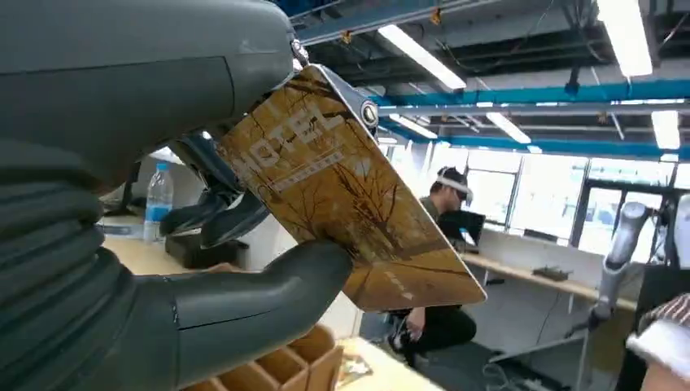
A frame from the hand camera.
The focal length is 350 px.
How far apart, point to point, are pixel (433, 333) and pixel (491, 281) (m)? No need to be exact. 1.0 m
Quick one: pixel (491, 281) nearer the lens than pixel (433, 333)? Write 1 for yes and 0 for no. 0
